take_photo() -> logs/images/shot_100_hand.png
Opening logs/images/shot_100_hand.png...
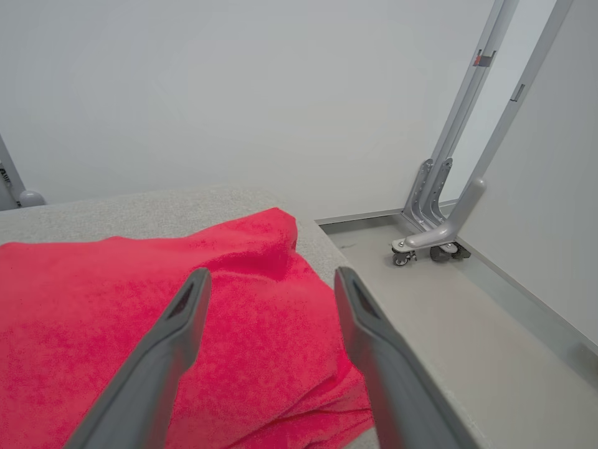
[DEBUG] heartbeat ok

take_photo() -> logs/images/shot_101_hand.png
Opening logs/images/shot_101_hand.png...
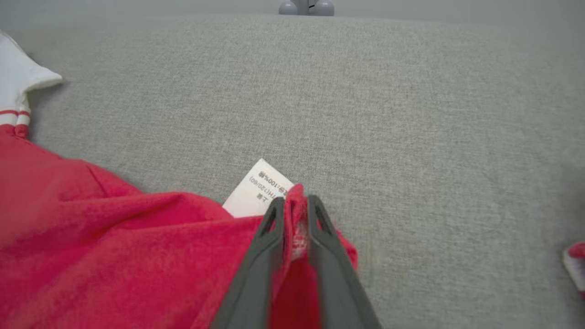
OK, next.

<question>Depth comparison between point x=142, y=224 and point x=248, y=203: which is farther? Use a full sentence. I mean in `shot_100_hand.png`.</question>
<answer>Between point x=142, y=224 and point x=248, y=203, the object deeper in the scene is point x=248, y=203.</answer>
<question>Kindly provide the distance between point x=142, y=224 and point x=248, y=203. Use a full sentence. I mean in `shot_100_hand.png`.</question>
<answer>distance from point x=142, y=224 to point x=248, y=203 is roughly 12.5 centimetres</answer>
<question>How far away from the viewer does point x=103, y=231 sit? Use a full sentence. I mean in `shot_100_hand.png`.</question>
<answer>The distance from the camera to point x=103, y=231 is 28.7 centimetres.</answer>
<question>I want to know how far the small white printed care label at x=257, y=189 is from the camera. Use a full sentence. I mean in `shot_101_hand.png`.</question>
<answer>From the lens, the small white printed care label at x=257, y=189 is about 11.2 centimetres away.</answer>
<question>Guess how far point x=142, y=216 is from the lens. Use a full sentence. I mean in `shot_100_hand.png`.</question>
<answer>The distance from the camera to point x=142, y=216 is 32.2 centimetres.</answer>
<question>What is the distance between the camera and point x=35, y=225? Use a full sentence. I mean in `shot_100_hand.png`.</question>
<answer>Looking through the camera, point x=35, y=225 is about 28.7 centimetres away.</answer>
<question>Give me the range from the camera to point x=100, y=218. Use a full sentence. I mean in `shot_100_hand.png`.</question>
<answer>The depth at point x=100, y=218 is 31.0 centimetres.</answer>
